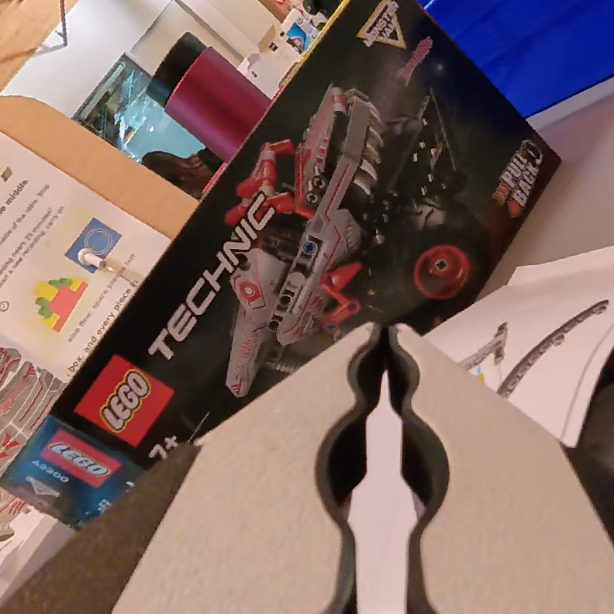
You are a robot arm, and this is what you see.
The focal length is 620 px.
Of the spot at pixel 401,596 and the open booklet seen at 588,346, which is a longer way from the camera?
The spot at pixel 401,596.
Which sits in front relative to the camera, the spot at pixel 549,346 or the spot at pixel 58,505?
The spot at pixel 549,346.
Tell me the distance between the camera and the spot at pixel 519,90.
42.9 cm.
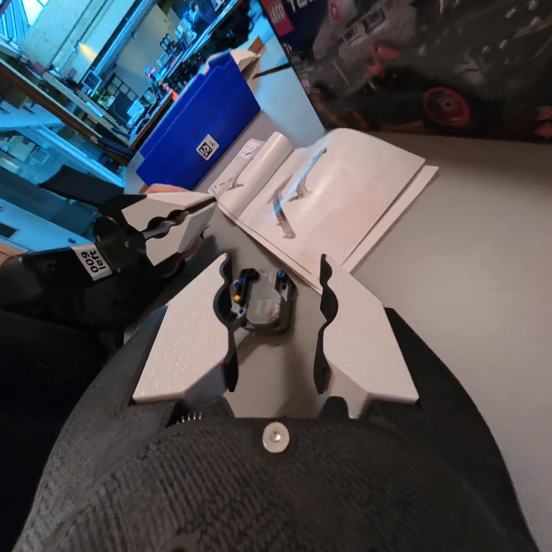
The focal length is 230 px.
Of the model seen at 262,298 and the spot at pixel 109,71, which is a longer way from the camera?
The spot at pixel 109,71.
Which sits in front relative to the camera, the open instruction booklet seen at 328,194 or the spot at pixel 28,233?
The open instruction booklet seen at 328,194.
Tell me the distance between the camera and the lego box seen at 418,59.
14.9 cm.
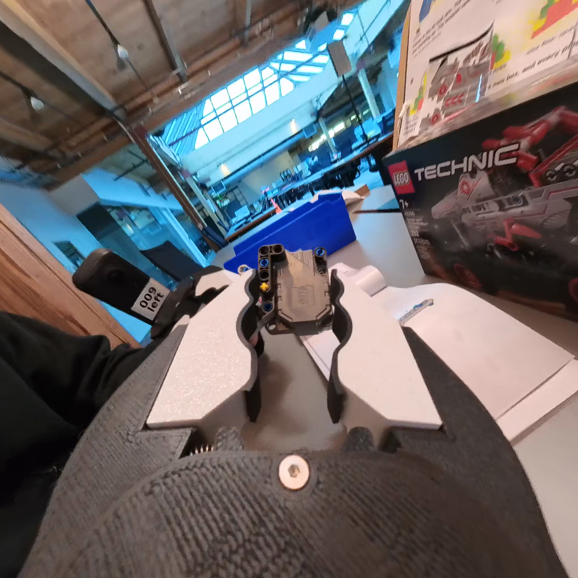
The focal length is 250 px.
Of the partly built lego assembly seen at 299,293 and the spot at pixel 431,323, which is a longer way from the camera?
The spot at pixel 431,323.
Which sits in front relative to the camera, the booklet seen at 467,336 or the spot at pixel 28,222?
The booklet seen at 467,336.
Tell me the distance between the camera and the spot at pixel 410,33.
37.2 cm.
